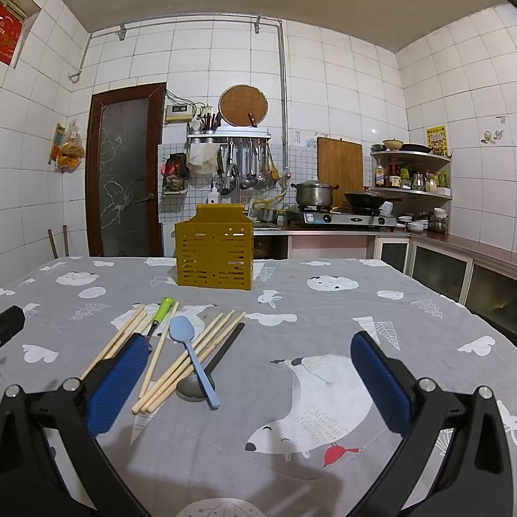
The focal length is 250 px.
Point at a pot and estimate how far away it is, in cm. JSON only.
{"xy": [313, 194], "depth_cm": 144.9}
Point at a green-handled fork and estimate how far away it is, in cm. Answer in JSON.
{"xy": [159, 316], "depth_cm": 34.9}
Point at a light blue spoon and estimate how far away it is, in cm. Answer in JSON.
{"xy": [191, 350], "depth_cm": 26.4}
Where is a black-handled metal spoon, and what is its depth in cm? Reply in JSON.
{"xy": [208, 367], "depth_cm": 24.3}
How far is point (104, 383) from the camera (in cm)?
6.4
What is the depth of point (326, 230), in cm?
130.9
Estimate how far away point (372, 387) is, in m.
0.078
